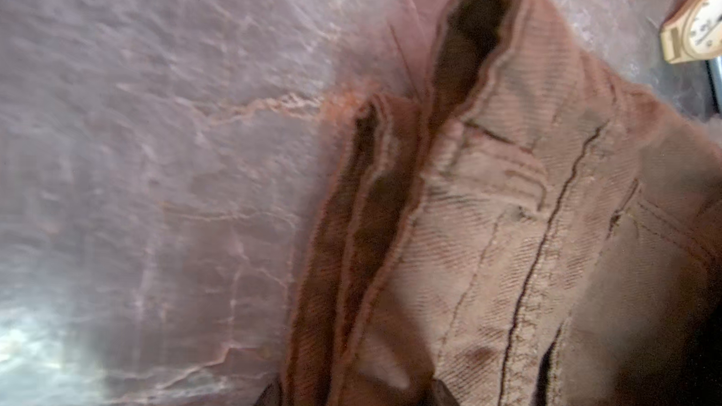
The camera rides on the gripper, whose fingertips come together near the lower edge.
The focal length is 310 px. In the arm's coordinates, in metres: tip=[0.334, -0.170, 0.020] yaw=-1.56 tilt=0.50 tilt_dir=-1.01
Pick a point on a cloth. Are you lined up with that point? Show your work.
Cloth: pixel (542, 221)
Where the gripper would land: (353, 401)
Gap right in the picture ≈ 0.058 m
Gap up in the picture ≈ 0.049 m
Picture right, in the arm's axes = (cos(yaw), sin(yaw)) = (cos(-1.56), sin(-1.56)) = (0.011, -1.000)
Picture up, in the arm's axes = (-sin(yaw), cos(yaw)) = (1.000, 0.011)
Move = gap right × picture right + gap up × picture up = 0.058 × (0.011, -1.000) + 0.049 × (1.000, 0.011) = (0.050, -0.057) m
Target = tip + move = (0.334, -0.170) + (0.050, -0.057) = (0.384, -0.227) m
Length of the move = √(0.050² + (-0.057)²) = 0.076 m
Lined up (within 0.02 m)? 0.076 ≥ 0.02, so no
